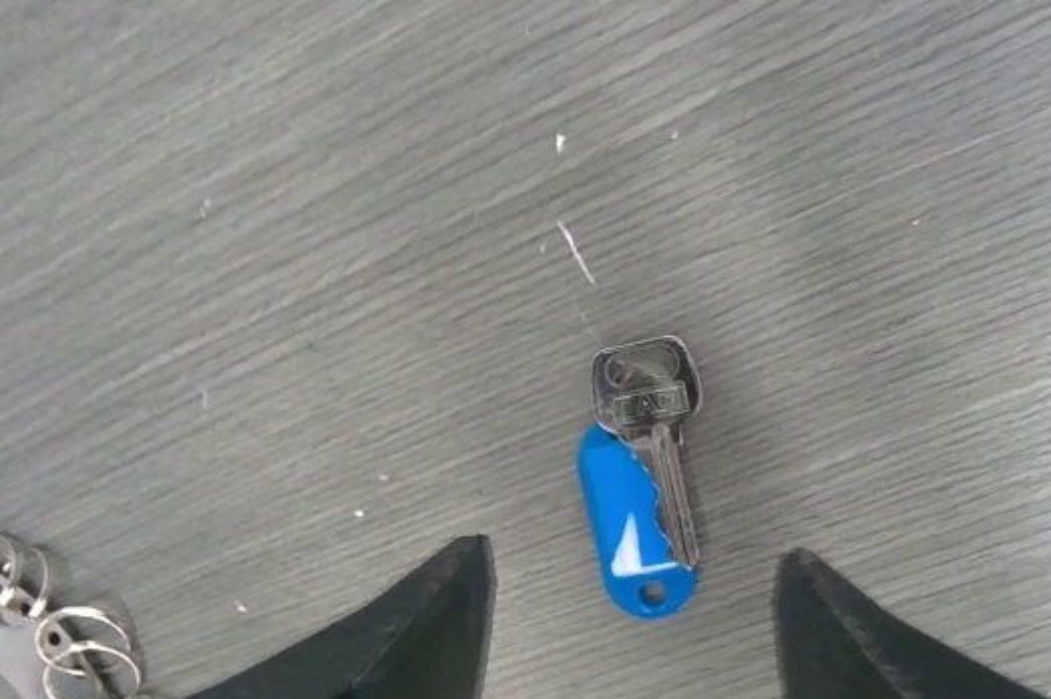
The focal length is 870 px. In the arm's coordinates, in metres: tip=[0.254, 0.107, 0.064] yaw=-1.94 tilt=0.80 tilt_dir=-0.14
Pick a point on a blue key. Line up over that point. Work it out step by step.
Blue key: at (650, 581)
Where the gripper would land: (685, 519)
Offset right in the picture ≈ -0.008 m
Offset up in the picture ≈ -0.015 m
Picture right, in the arm's axes = (cos(yaw), sin(yaw)) = (cos(-1.94), sin(-1.94)) = (-0.361, -0.933)
Picture up, in the arm's axes = (-sin(yaw), cos(yaw)) = (0.933, -0.361)
Move = offset right × picture right + offset up × picture up = -0.008 × (-0.361, -0.933) + (-0.015) × (0.933, -0.361) = (-0.011, 0.013) m
Target = tip + move = (0.254, 0.107) + (-0.011, 0.013) = (0.243, 0.120) m
Length of the move = √((-0.011)² + 0.013²) = 0.017 m
Lined up before moving (within 0.02 m)? 0.017 < 0.02, so yes
